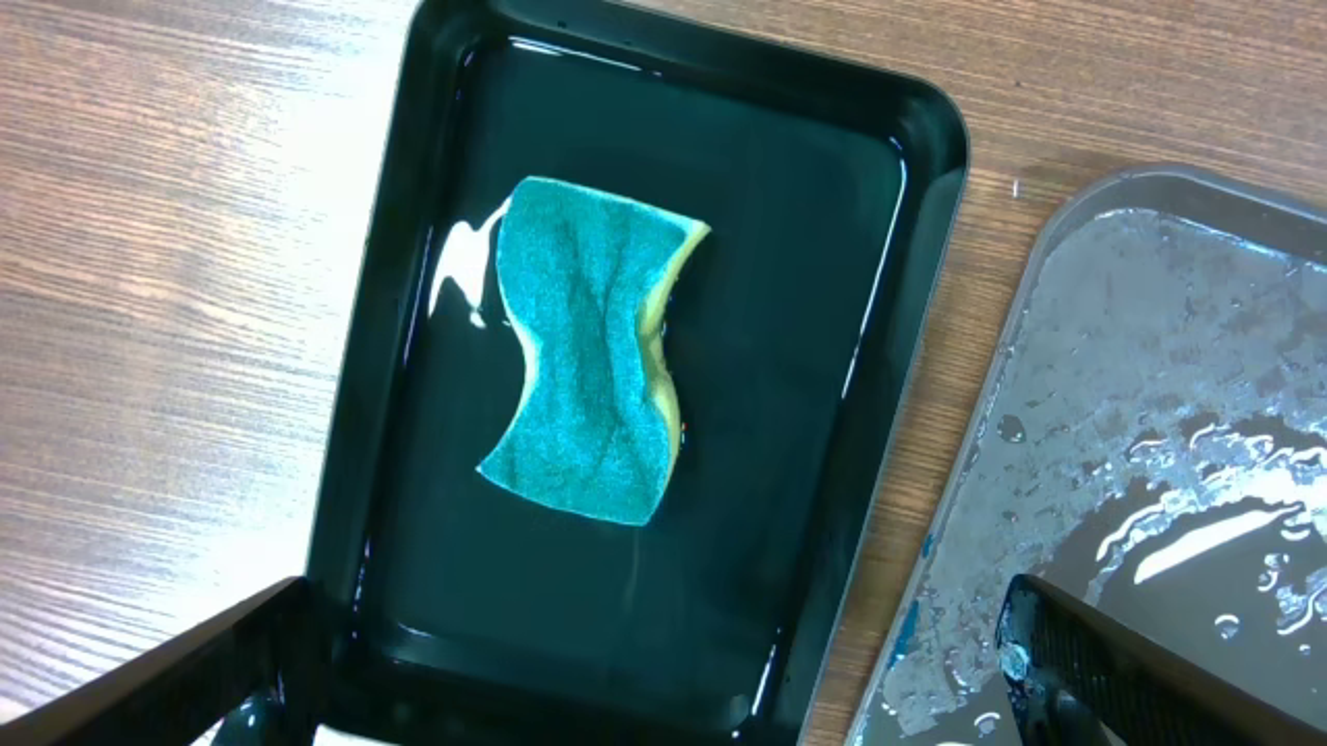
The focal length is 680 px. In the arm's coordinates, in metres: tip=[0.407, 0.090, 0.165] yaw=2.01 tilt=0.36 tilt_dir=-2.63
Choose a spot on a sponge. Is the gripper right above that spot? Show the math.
Sponge: pixel (596, 247)
Spot straight below the gripper: (672, 431)
Error right in the image ~ -0.027 m
Error up in the image ~ 0.063 m
Image right, in the arm's axes = (cos(yaw), sin(yaw)) = (cos(2.01), sin(2.01)) = (-0.425, 0.905)
Image up, in the arm's axes = (-sin(yaw), cos(yaw)) = (-0.905, -0.425)
Move = error right * image right + error up * image up = -0.027 * (-0.425, 0.905) + 0.063 * (-0.905, -0.425) = (-0.046, -0.051) m
New position = tip + move = (0.407, 0.090) + (-0.046, -0.051) = (0.361, 0.039) m
Length of the move = sqrt((-0.046)**2 + (-0.051)**2) = 0.069 m
Lined up (within 0.02 m)? 0.069 >= 0.02, so no
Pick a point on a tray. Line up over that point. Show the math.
Tray: pixel (542, 624)
Spot straight below the gripper: (672, 431)
Error right in the image ~ -0.053 m
Error up in the image ~ -0.088 m
Image right, in the arm's axes = (cos(yaw), sin(yaw)) = (cos(2.01), sin(2.01)) = (-0.425, 0.905)
Image up, in the arm's axes = (-sin(yaw), cos(yaw)) = (-0.905, -0.425)
Move = error right * image right + error up * image up = -0.053 * (-0.425, 0.905) + (-0.088) * (-0.905, -0.425) = (0.102, -0.011) m
New position = tip + move = (0.407, 0.090) + (0.102, -0.011) = (0.509, 0.079) m
Length of the move = sqrt(0.102**2 + (-0.011)**2) = 0.103 m
Lined up before moving (within 0.02 m)? 0.103 >= 0.02, so no
